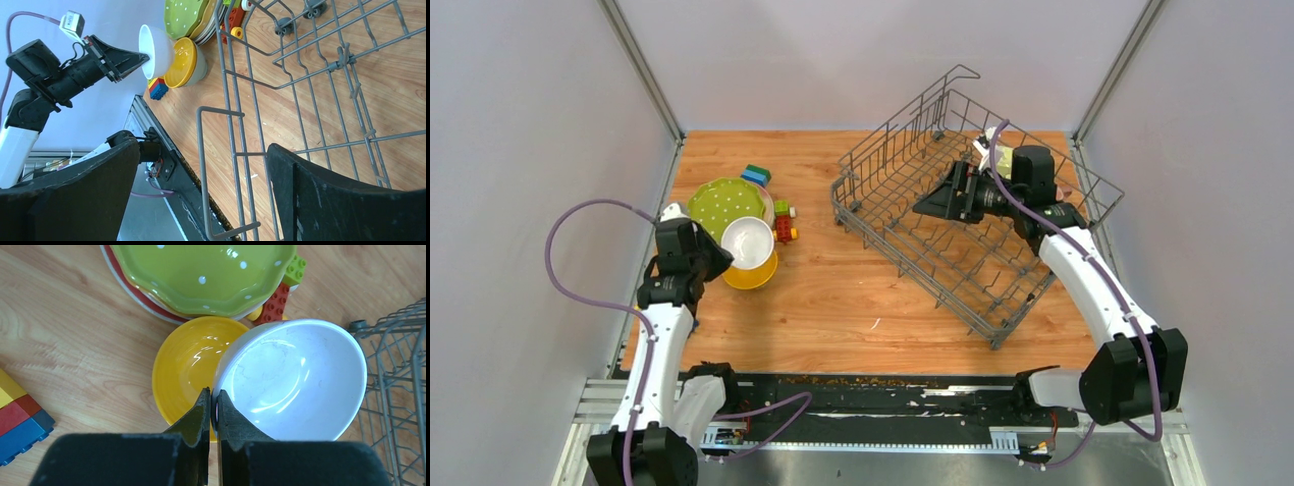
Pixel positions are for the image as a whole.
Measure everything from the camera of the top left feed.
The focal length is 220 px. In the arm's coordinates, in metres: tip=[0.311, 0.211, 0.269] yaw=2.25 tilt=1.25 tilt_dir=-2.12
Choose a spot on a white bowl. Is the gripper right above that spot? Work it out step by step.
White bowl: pixel (157, 50)
Spot straight below the gripper: (327, 157)
Error right in the image ≈ -0.226 m
Error up in the image ≈ 0.204 m
Image right, in the arm's axes = (cos(yaw), sin(yaw)) = (cos(2.25), sin(2.25)) = (-0.628, 0.778)
Image up, in the arm's axes = (-sin(yaw), cos(yaw)) = (-0.778, -0.628)
Move = error right × image right + error up × image up = -0.226 × (-0.628, 0.778) + 0.204 × (-0.778, -0.628) = (-0.017, -0.304) m
Target = tip + move = (0.311, 0.211) + (-0.017, -0.304) = (0.294, -0.093) m
Distance to move = √((-0.017)² + (-0.304)²) = 0.304 m
Lined up (within 0.02 m)? 0.304 ≥ 0.02, so no
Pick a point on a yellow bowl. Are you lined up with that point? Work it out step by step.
Yellow bowl: pixel (186, 60)
Spot straight below the gripper: (327, 157)
Error right in the image ≈ -0.274 m
Error up in the image ≈ 0.240 m
Image right, in the arm's axes = (cos(yaw), sin(yaw)) = (cos(2.25), sin(2.25)) = (-0.628, 0.778)
Image up, in the arm's axes = (-sin(yaw), cos(yaw)) = (-0.778, -0.628)
Move = error right × image right + error up × image up = -0.274 × (-0.628, 0.778) + 0.240 × (-0.778, -0.628) = (-0.015, -0.364) m
Target = tip + move = (0.311, 0.211) + (-0.015, -0.364) = (0.296, -0.153) m
Distance to move = √((-0.015)² + (-0.364)²) = 0.364 m
Lined up (within 0.02 m)? 0.364 ≥ 0.02, so no
